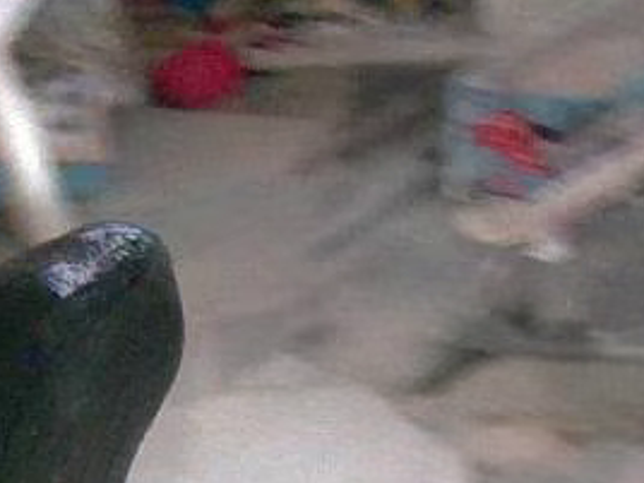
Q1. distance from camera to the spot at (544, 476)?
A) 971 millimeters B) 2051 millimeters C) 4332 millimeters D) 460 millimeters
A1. A

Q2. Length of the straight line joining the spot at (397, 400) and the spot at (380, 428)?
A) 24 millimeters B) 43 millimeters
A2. B

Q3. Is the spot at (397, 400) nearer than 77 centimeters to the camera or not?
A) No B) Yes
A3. A

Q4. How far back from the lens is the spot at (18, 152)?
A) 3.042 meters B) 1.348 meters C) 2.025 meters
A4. B

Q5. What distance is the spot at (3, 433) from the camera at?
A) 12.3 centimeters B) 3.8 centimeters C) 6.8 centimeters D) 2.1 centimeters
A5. C

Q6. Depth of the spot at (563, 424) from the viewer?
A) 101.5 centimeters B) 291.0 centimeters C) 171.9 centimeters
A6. A

